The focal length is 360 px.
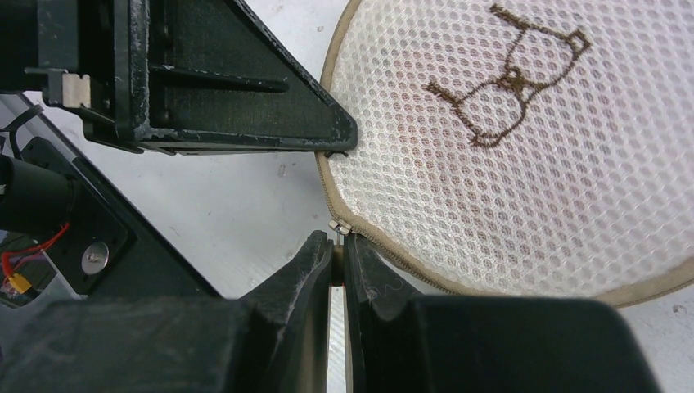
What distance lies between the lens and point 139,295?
0.987 feet

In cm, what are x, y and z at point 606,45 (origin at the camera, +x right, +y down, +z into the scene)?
(10.0, -5.7, 13.4)

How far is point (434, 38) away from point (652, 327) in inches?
8.06

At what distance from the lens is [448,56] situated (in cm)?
14.5

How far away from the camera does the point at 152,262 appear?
0.308 meters

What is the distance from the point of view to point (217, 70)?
132 mm

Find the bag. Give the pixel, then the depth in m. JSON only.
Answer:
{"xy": [524, 156], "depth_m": 0.136}

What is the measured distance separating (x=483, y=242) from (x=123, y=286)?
1.006ft

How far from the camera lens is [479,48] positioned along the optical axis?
0.142m

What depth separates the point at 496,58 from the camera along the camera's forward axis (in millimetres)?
142

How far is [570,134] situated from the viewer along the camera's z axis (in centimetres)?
13.4

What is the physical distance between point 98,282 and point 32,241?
0.307 ft

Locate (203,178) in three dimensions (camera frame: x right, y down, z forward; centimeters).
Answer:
(-12.8, -1.6, 32.2)

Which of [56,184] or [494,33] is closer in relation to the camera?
[494,33]

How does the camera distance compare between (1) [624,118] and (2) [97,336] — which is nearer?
(2) [97,336]

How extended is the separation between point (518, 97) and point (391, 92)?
5.0 centimetres

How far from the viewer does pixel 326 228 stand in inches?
10.79

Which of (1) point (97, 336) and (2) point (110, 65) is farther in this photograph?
(2) point (110, 65)
